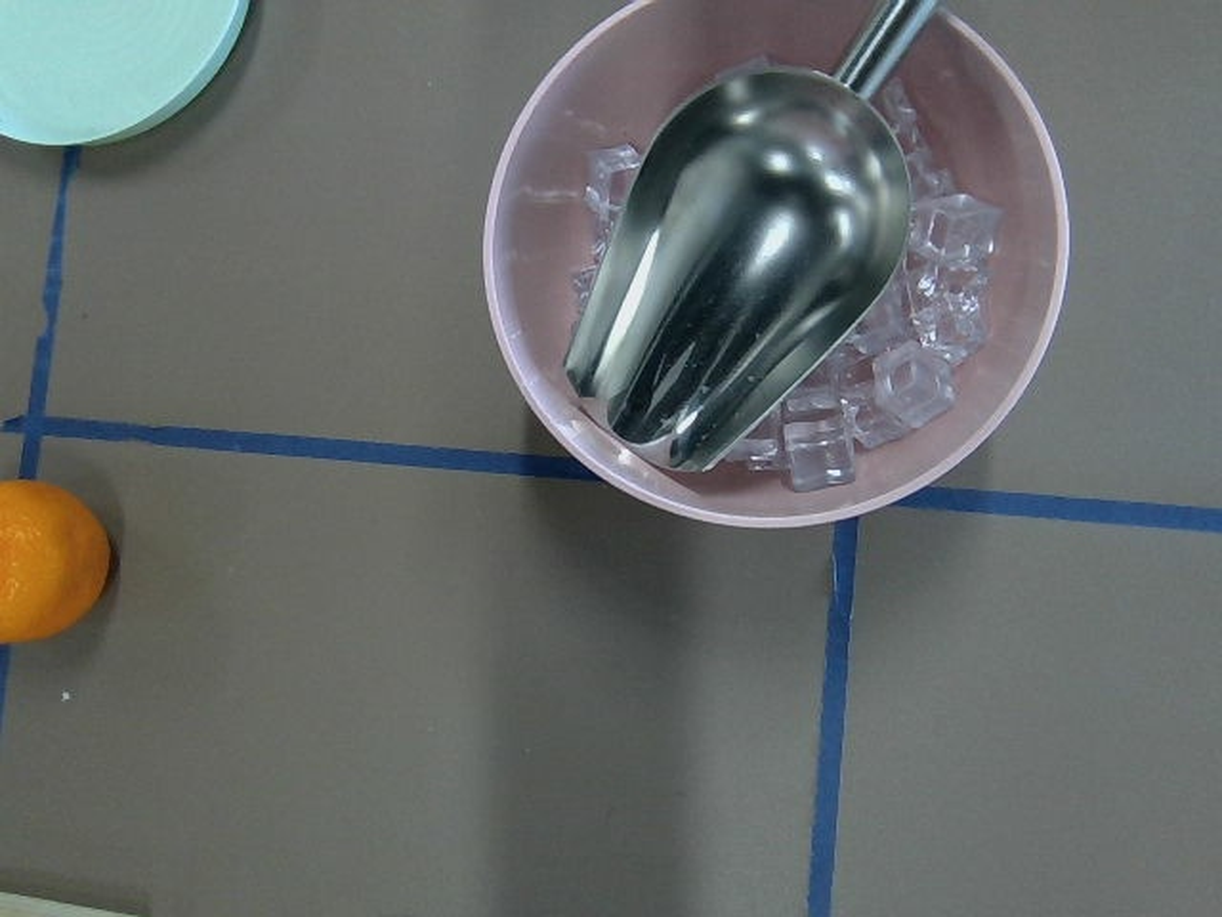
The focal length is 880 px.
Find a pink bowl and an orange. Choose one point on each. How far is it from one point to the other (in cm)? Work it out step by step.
Pink bowl: pixel (573, 115), depth ~ 34.2 cm
Orange: pixel (42, 560), depth ~ 38.8 cm
Gap across the image ~ 29.6 cm
Depth gap = 38.8 - 34.2 = 4.6 cm
Total distance = sqrt(gap across the image**2 + depth gap**2) = sqrt(29.6**2 + 4.6**2) = 30.0 cm
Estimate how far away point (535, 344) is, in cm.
33.6
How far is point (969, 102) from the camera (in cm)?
32.0
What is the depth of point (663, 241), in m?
0.322
